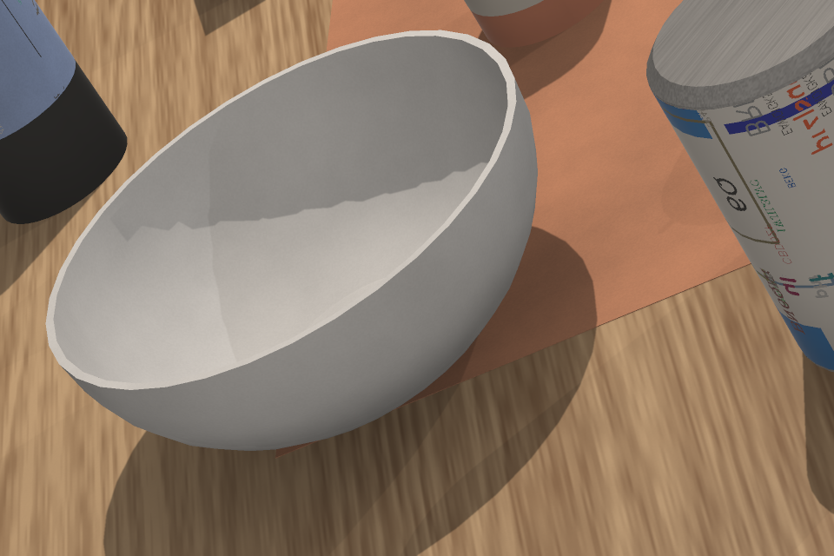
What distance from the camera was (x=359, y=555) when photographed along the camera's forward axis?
102.0cm

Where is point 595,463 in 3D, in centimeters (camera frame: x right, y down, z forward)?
(5.4, 5.6, 99.5)

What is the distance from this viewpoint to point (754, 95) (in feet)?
2.947

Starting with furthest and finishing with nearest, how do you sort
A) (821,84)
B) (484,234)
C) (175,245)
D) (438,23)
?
(438,23) → (175,245) → (484,234) → (821,84)

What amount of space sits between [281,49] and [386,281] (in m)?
0.339

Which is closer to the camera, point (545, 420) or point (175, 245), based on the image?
point (545, 420)

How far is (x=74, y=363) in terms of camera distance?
1.076m

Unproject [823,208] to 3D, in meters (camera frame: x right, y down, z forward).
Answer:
(0.113, -0.019, 0.918)

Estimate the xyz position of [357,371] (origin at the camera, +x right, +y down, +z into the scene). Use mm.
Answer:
(-18, 29, 1015)

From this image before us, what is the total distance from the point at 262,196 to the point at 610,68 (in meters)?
0.133

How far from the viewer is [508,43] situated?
4.028 feet

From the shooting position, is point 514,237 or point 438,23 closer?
point 514,237

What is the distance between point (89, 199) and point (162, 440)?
20.0cm

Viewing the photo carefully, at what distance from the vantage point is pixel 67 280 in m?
1.113

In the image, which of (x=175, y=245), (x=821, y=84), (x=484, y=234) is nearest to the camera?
(x=821, y=84)

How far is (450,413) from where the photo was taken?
105.6 centimetres

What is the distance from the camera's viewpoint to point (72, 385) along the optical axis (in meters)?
1.196

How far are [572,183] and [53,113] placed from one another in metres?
0.259

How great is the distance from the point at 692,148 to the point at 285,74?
0.836 feet

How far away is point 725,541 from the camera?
933 mm

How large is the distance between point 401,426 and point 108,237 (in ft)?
0.452

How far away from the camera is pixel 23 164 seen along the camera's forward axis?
1.300 metres
